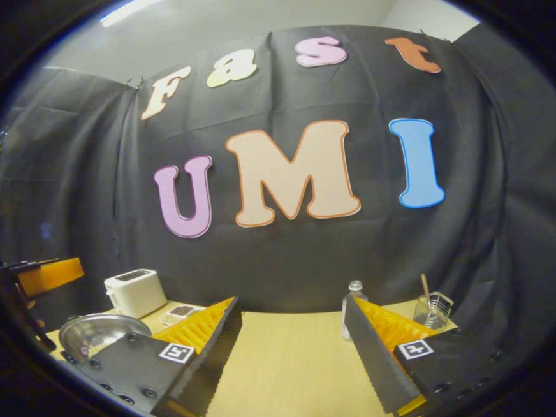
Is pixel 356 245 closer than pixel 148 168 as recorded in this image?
Yes

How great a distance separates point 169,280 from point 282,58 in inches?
42.36

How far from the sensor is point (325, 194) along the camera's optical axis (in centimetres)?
54.3

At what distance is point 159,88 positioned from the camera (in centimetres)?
73.7

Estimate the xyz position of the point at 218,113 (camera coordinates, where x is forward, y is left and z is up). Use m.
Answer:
(0.628, 0.213, 0.375)

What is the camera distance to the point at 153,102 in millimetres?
733

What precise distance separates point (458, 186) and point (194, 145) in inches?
34.79

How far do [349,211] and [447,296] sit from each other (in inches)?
20.30

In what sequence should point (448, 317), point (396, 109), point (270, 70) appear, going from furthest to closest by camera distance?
point (270, 70) > point (396, 109) > point (448, 317)

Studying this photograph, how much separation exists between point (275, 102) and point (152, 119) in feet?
1.909

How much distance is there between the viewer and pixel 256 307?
613 millimetres

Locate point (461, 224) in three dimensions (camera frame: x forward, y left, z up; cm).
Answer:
(44.5, -57.0, -5.3)

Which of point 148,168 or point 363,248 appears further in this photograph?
point 148,168

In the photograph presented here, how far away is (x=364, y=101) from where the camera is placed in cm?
51.9

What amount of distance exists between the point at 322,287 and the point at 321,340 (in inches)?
7.43

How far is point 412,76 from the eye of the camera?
47.6 cm

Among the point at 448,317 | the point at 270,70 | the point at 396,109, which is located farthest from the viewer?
the point at 270,70

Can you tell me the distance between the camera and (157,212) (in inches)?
27.31

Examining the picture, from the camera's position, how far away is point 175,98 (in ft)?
2.275

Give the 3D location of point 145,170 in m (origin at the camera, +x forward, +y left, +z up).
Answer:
(0.712, 0.555, 0.181)

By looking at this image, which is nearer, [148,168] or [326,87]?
[326,87]

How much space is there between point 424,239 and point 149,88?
1.448 metres

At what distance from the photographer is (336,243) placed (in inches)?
21.55
